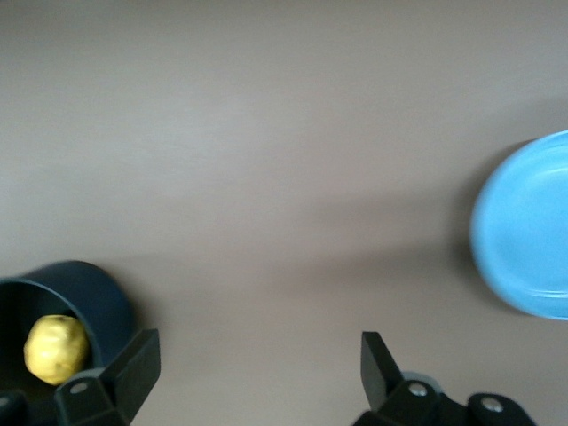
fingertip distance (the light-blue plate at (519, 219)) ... 32.6 cm
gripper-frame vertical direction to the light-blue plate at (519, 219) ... up
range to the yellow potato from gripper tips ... 33.4 cm
